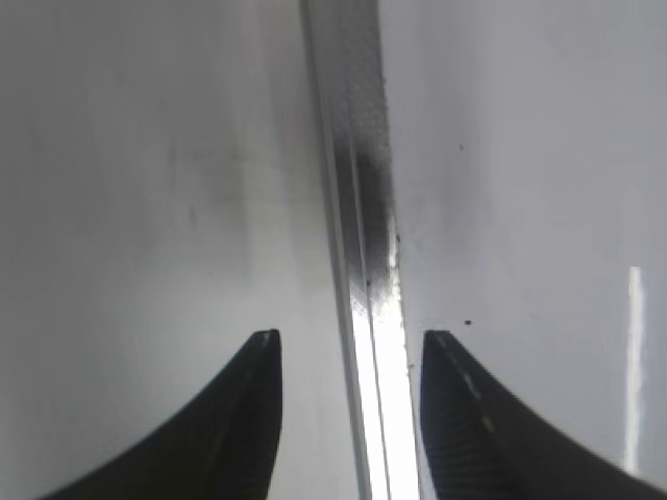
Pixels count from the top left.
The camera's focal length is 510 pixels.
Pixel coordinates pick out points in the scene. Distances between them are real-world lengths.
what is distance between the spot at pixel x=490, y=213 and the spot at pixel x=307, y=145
2.5 inches

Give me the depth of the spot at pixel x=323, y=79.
6.0 inches

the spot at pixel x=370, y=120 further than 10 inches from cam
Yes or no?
no

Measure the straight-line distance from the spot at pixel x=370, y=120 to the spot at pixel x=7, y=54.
4.1 inches

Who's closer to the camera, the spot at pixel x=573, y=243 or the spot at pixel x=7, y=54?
the spot at pixel x=7, y=54

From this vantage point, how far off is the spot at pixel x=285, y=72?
6.0 inches

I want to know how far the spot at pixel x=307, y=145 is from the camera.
6.2 inches

